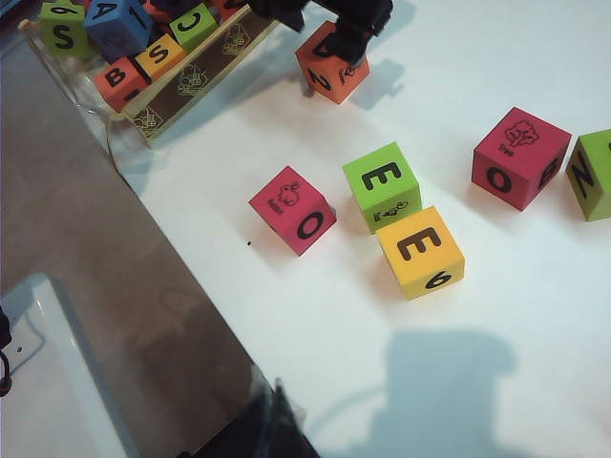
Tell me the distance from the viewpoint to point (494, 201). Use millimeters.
Point (494, 201) appears at a camera distance of 378 mm.
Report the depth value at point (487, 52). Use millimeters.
The image puts point (487, 52) at a depth of 446 mm.
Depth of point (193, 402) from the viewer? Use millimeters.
In camera coordinates, point (193, 402) has a depth of 1162 mm.
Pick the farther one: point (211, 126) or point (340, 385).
In terms of distance to the camera, between point (211, 126) and point (340, 385) the larger belongs to point (211, 126).
